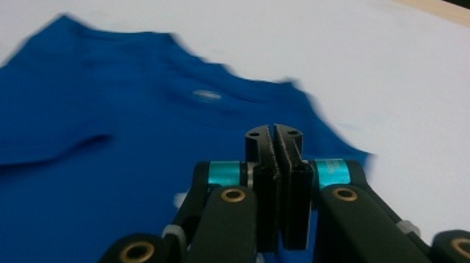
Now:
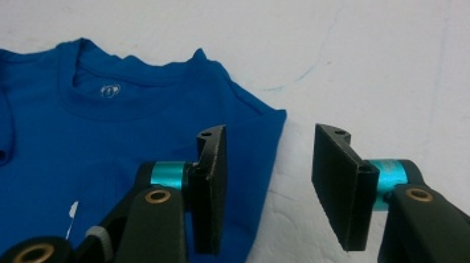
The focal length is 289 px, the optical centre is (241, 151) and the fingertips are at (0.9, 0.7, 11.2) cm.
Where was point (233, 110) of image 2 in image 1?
[325, 144]
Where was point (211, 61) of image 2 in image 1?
[299, 90]
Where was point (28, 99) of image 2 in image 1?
[118, 82]
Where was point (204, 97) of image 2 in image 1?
[295, 122]
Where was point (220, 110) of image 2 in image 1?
[311, 141]
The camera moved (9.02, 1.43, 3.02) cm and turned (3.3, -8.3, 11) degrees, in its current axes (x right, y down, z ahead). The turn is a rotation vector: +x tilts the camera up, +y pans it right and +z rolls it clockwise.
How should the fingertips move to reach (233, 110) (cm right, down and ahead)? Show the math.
Match in image 1: (325, 144)
Lens distortion: small
Without the rotation = (325, 144) rotated by (-3.3, 8.3, -11) degrees = (371, 140)
Disparity in x = 371 - 233 = 138 px
Pixels from centre = 371 - 241 = 130 px
Depth = (focal length * move right - pixels from centre * move ahead) / disparity = (289 * 9.02 - 130 * 3.02) / 138 = (2606.78 - 392.6) / 138 = 2214.18 / 138 = 16.0 cm
Right of the camera = (x - centre x) * depth / focal length = (233 - 241) * 16.0 / 289 = -0.4 cm
Down from the camera = (y - centre y) * depth / focal length = (110 - 151) * 16.0 / 289 = -2.3 cm
Offset = (right, down, depth) - fingertips = (-0.4, -2.3, 16.0) - (0.9, 0.7, 11.2) = (-1.3, -3.0, 4.8) cm
If I closed now, would that point be between the fingertips? no
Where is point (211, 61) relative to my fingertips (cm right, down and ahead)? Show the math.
Match in image 1: (299, 90)
Lens distortion: small
Without the rotation = (299, 90) rotated by (-3.3, 8.3, -11) degrees = (331, 91)
Disparity in x = 331 - 211 = 120 px
Pixels from centre = 331 - 241 = 90 px
Depth = (focal length * move right - pixels from centre * move ahead) / disparity = (289 * 9.02 - 90 * 3.02) / 120 = (2606.78 - 271.8) / 120 = 2334.98 / 120 = 19.5 cm
Right of the camera = (x - centre x) * depth / focal length = (211 - 241) * 19.5 / 289 = -2.0 cm
Down from the camera = (y - centre y) * depth / focal length = (61 - 151) * 19.5 / 289 = -6.1 cm
Offset = (right, down, depth) - fingertips = (-2.0, -6.1, 19.5) - (0.9, 0.7, 11.2) = (-2.9, -6.8, 8.3) cm
If I closed now, would that point be between the fingertips? no
